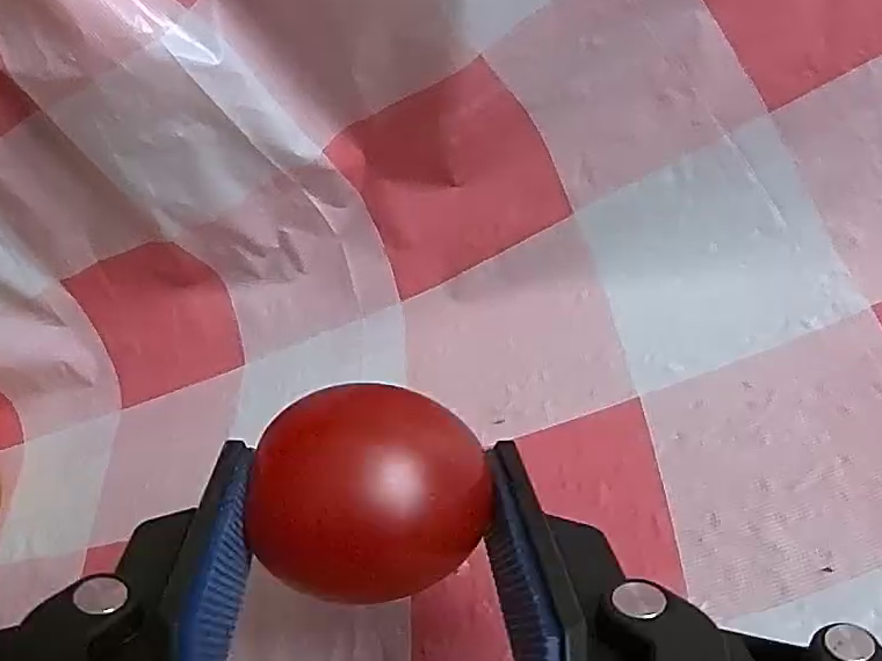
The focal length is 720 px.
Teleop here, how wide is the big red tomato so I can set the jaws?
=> About 1.5 inches
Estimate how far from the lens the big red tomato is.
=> About 3.9 inches
